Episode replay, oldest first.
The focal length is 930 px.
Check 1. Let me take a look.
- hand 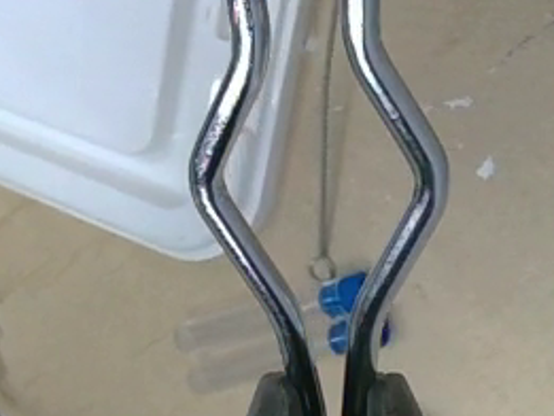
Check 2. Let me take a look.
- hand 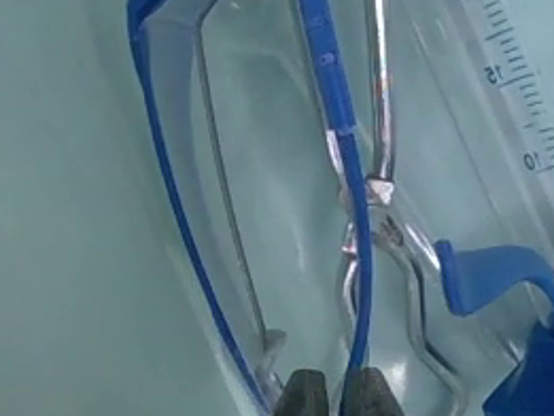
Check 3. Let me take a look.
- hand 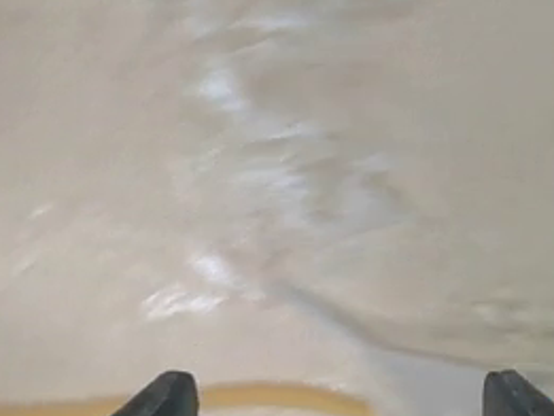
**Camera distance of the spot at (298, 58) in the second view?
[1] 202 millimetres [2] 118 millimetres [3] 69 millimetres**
1

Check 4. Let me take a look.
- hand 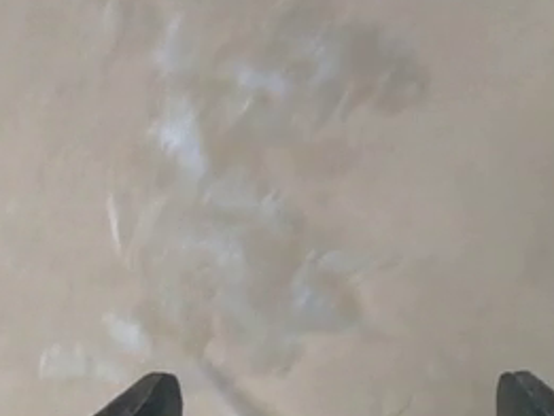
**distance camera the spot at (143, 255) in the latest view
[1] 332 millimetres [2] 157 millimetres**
1

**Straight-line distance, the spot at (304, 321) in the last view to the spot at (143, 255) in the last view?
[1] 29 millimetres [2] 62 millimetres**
2

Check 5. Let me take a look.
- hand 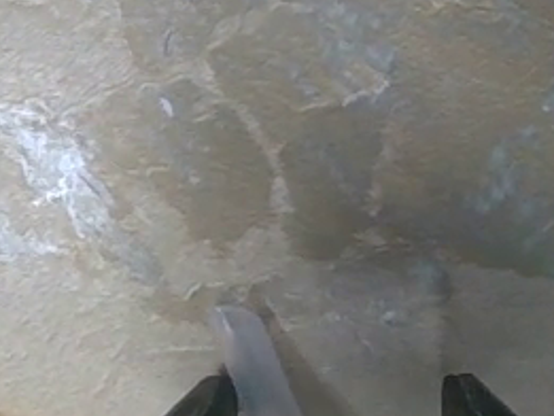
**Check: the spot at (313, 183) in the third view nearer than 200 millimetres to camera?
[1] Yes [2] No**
2

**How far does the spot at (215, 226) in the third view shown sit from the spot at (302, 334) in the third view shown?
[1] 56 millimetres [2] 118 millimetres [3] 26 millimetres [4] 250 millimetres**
1

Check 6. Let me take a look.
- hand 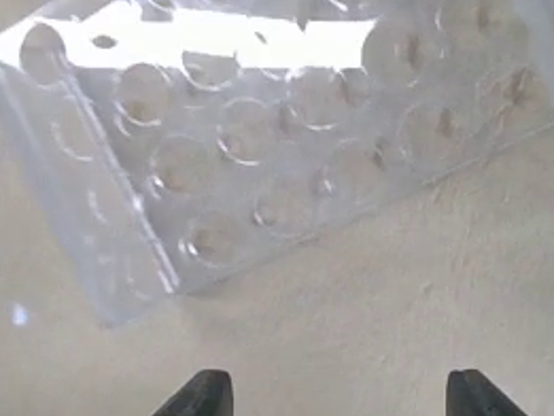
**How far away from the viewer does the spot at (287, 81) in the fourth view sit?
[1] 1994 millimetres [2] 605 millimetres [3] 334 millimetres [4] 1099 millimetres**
3

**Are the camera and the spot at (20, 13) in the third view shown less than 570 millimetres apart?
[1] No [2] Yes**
2

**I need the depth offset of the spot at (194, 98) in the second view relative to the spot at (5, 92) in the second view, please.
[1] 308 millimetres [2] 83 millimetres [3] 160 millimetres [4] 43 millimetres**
4

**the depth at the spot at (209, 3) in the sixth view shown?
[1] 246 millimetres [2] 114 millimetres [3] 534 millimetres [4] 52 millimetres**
1

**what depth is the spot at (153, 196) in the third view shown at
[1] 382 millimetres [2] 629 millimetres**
1

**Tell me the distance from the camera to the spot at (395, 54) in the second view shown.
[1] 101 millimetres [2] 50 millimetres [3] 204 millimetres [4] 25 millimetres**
3

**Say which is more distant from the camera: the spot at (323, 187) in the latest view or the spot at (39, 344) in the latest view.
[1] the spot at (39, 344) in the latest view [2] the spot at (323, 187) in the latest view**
1

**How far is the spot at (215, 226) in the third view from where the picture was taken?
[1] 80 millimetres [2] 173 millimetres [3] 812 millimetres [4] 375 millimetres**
4

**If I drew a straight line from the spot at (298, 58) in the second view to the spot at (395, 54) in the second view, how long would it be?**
21 millimetres

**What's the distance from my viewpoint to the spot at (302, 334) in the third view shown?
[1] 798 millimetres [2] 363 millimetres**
2

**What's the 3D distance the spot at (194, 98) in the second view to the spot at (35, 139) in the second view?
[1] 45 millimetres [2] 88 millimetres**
1

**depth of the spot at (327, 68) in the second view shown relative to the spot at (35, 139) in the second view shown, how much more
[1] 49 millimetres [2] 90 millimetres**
1

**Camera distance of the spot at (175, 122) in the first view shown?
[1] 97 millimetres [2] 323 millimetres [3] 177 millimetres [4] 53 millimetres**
2

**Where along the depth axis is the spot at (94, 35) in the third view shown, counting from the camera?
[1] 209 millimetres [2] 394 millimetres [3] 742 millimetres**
2

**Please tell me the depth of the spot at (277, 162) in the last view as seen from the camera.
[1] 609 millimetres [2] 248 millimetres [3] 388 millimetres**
2

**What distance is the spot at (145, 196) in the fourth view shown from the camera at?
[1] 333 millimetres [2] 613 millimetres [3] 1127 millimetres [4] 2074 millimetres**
1

